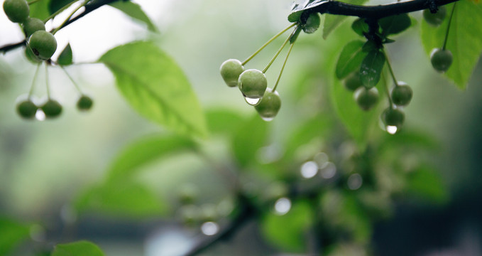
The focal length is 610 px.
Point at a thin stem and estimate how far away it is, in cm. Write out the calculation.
Position in the image: (267, 43)
Edges: (242, 64), (295, 23)
Size in the image = √((295 - 242)² + (64 - 23)²) = 67 px
Actual size ≈ 2.0 cm
Depth = focal length · actual size / size in the image = 610 · 2.0 / 67 = 18.2 cm
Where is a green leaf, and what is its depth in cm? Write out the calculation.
Position in the image: (155, 87)
Edges: (114, 48), (205, 135)
Size in the image = √((205 - 114)² + (135 - 48)²) = 126 px
Actual size ≈ 4.8 cm
Depth = focal length · actual size / size in the image = 610 · 4.8 / 126 = 23.2 cm
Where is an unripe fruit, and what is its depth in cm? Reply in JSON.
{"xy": [269, 105], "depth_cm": 18.7}
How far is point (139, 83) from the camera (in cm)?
23.3
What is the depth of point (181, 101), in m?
0.236
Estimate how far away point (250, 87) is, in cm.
17.3
